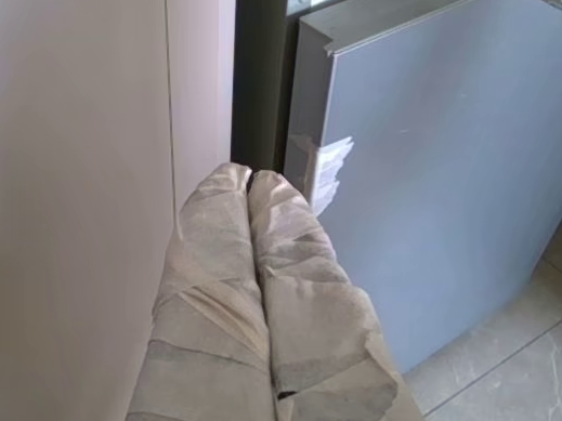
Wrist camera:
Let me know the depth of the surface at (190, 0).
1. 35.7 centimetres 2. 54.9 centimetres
2
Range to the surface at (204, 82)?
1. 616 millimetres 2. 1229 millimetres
1
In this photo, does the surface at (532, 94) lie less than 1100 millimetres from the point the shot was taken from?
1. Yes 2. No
1
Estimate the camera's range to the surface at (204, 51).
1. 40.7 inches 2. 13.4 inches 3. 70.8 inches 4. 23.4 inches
4
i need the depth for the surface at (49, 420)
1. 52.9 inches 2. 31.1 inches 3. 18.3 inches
2
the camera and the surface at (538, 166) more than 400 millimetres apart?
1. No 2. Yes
2
